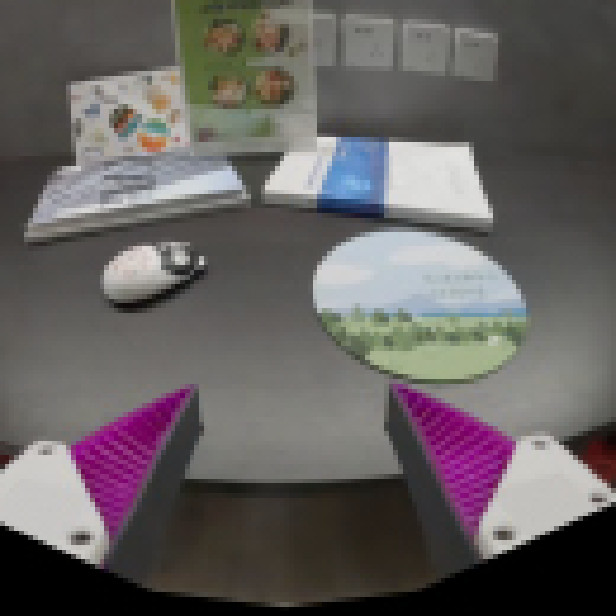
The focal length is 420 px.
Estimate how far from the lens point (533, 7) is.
53.7 centimeters
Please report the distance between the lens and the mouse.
36.6 centimeters
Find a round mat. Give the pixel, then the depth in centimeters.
(419, 300), 38.6 centimeters
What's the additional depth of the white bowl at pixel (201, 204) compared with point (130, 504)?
can't see any white bowl
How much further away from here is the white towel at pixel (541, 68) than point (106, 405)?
not found
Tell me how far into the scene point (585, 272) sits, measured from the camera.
42.6 centimeters
